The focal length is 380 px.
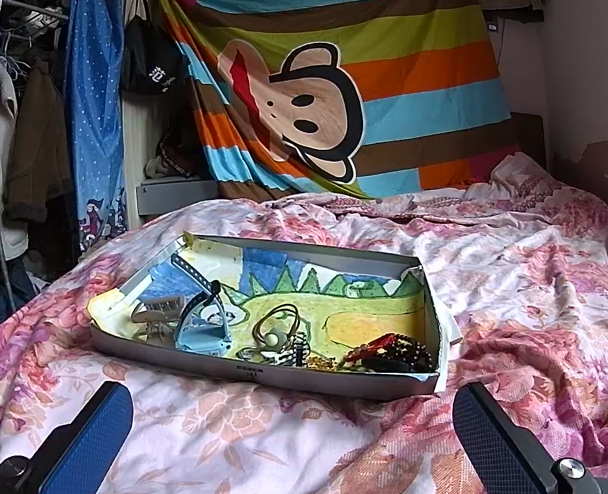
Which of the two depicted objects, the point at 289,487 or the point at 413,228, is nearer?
the point at 289,487

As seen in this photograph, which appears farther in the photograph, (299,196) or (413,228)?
(299,196)

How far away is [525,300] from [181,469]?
1.637 feet

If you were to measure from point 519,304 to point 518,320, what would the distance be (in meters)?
0.061

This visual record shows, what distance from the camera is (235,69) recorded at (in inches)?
63.32

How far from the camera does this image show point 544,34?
4.922 feet

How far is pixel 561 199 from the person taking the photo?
1174mm

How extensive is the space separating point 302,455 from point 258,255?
328 mm

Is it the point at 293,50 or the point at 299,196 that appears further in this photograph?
the point at 293,50

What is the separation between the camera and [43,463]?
6.0 centimetres

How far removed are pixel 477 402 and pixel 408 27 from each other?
1.899m

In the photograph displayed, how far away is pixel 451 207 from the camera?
1378 millimetres

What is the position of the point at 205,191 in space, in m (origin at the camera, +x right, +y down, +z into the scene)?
(-0.380, -0.217, 1.437)

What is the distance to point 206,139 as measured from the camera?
1.376 m

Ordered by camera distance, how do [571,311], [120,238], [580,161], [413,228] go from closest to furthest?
[571,311] < [120,238] < [413,228] < [580,161]

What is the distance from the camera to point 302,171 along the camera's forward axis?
1607 mm

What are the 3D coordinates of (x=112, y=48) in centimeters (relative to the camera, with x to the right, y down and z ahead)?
(-68.4, -73.8, 112.9)

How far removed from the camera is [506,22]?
1579mm

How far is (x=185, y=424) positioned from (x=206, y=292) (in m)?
0.127

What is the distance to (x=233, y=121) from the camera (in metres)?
1.510

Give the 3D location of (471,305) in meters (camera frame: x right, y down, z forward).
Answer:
(0.238, 0.079, 0.500)

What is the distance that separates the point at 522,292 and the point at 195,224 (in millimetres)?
598

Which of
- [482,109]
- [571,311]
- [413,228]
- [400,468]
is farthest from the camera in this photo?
[482,109]
